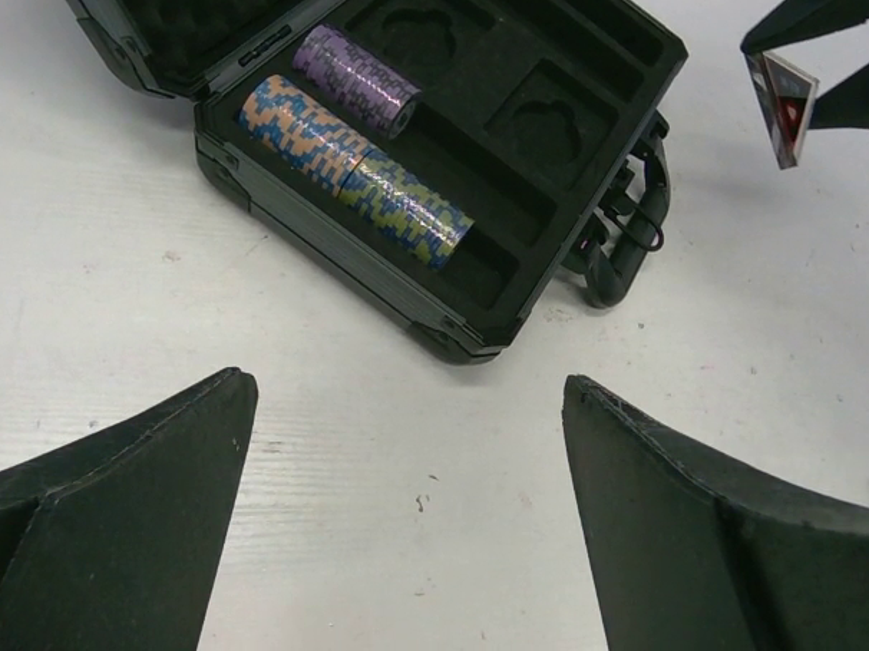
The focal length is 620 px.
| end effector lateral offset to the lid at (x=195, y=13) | left: 5 inches |
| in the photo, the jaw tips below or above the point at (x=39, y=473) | above |
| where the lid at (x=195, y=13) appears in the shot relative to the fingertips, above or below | above |
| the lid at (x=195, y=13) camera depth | 13 inches |
